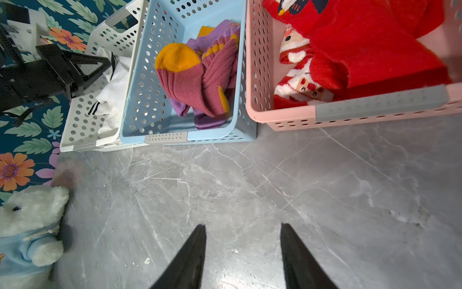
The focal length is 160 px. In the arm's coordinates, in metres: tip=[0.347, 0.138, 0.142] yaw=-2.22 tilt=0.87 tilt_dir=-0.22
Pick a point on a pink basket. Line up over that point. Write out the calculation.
Pink basket: at (414, 101)
Going straight down, the gripper lands at: (284, 213)
Gap right in the image ≈ 0.112 m
Gap up in the image ≈ 0.080 m
Image right, in the arm's axes = (cos(yaw), sin(yaw)) = (cos(-2.22), sin(-2.22)) = (-0.605, -0.797)
Image up, in the arm's axes = (-sin(yaw), cos(yaw)) = (0.797, -0.605)
Move = gap right × image right + gap up × image up = 0.112 × (-0.605, -0.797) + 0.080 × (0.797, -0.605) = (-0.004, -0.138) m
New position = tip + move = (0.347, 0.138) + (-0.004, -0.138) = (0.343, 0.000) m
Distance to move = √((-0.004)² + (-0.138)²) = 0.138 m
Lined up already (within 0.02 m)? 0.138 ≥ 0.02, so no
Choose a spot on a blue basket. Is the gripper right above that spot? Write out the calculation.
Blue basket: at (175, 18)
Going straight down, the gripper lands at: (284, 213)
Gap right in the image ≈ -0.198 m
Gap up in the image ≈ 0.364 m
Image right, in the arm's axes = (cos(yaw), sin(yaw)) = (cos(-2.22), sin(-2.22)) = (-0.605, -0.797)
Image up, in the arm's axes = (-sin(yaw), cos(yaw)) = (0.797, -0.605)
Move = gap right × image right + gap up × image up = -0.198 × (-0.605, -0.797) + 0.364 × (0.797, -0.605) = (0.410, -0.062) m
New position = tip + move = (0.347, 0.138) + (0.410, -0.062) = (0.757, 0.076) m
Distance to move = √(0.410² + (-0.062)²) = 0.415 m
Lined up (within 0.02 m)? 0.415 ≥ 0.02, so no
